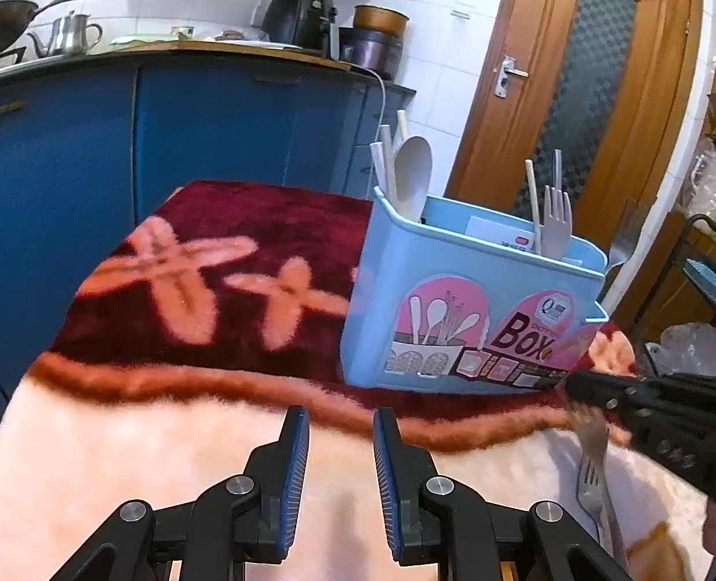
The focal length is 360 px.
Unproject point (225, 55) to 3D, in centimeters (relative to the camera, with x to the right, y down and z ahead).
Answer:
(-25.2, -47.4, 56.4)

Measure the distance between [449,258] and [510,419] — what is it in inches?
4.89

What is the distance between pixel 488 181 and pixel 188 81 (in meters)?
1.181

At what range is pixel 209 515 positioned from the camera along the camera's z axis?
0.060 metres

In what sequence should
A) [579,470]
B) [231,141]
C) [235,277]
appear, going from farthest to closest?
1. [231,141]
2. [235,277]
3. [579,470]

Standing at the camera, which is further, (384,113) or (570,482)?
(384,113)

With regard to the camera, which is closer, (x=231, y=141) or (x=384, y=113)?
(x=231, y=141)

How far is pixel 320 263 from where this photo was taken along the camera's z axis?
317 millimetres

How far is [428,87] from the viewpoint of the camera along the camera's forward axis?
4.491 ft

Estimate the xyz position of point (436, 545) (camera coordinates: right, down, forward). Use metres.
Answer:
(0.017, 0.051, 0.058)

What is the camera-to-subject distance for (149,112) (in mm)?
495

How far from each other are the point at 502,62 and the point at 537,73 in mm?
144

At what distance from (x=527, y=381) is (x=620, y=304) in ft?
4.595

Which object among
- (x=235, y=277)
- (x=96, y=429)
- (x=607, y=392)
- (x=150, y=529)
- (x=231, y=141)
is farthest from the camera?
(x=231, y=141)

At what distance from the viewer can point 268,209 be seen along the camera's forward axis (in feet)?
1.290

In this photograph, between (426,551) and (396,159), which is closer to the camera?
(426,551)

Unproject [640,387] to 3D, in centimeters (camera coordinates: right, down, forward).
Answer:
(15.2, 4.7, 14.2)

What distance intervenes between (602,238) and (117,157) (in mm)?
1632

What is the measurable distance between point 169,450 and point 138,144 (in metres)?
0.580

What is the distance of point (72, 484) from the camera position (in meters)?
0.108

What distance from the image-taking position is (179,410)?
163 mm

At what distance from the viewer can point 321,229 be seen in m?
0.377

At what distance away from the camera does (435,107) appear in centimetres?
139.5
